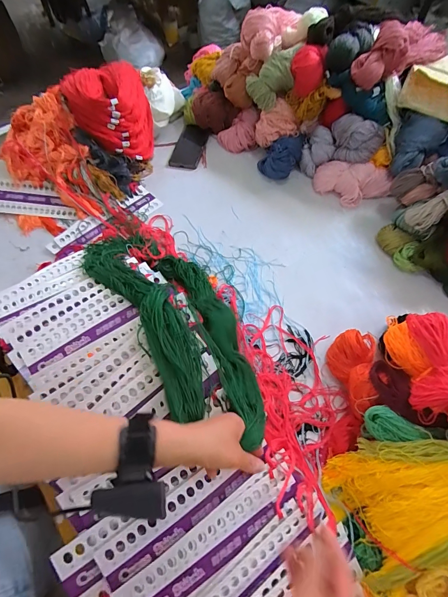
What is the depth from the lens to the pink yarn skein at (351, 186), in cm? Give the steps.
Edges: (312, 183), (391, 185)
Real size across the line of sight ≈ 17.9 cm
Size in the image = √((391 − 312)² + (185 − 183)²) = 79 px
Focal length ≈ 330 px
Depth = focal length × real size / size in the image = 330 × 17.9 / 79 = 74.8 cm
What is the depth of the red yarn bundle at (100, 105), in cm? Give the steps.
Edges: (125, 61), (125, 156)
Real size across the line of sight ≈ 23.2 cm
Size in the image = 156 − 61 = 95 px
Depth = focal length × real size / size in the image = 330 × 23.2 / 95 = 80.6 cm
